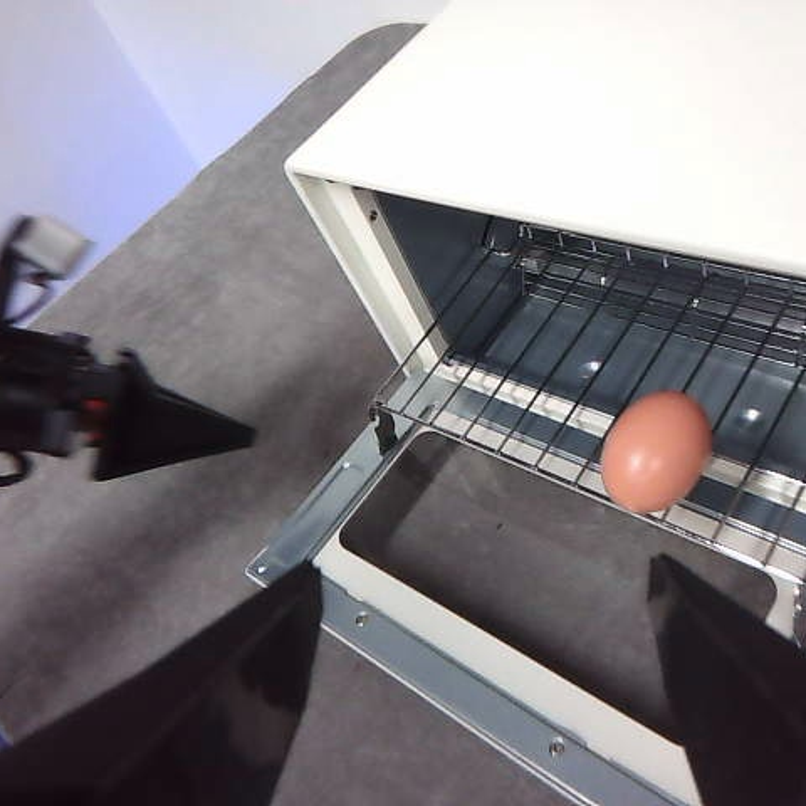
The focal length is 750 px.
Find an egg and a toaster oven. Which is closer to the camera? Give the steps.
Egg: pixel (659, 444), depth ≈ 34.2 cm
Toaster oven: pixel (583, 209), depth ≈ 28.0 cm
Compare the depths: 28.0 < 34.2
Closer to the camera: toaster oven
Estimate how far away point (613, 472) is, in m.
0.352
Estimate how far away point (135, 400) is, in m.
0.400
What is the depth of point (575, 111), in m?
0.324
